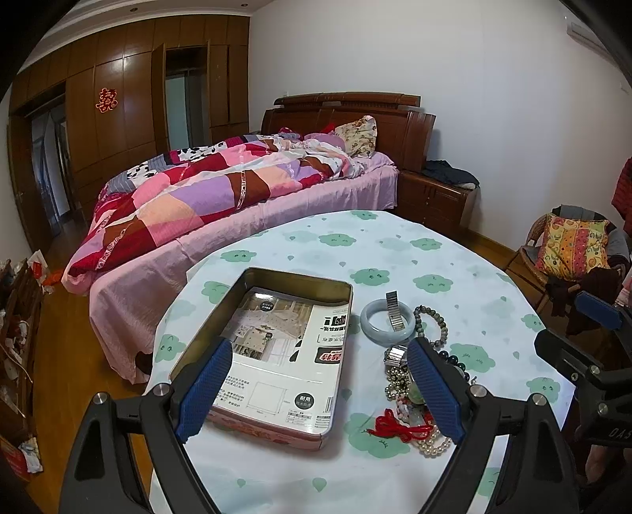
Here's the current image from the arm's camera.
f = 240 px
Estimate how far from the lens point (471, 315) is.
12.2 in.
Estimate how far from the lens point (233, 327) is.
11.5 in.
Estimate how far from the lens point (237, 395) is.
8.5 in.
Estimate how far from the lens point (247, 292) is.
13.5 in.
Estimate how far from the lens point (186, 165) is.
40.9 in.
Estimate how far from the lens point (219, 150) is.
72.0 in.
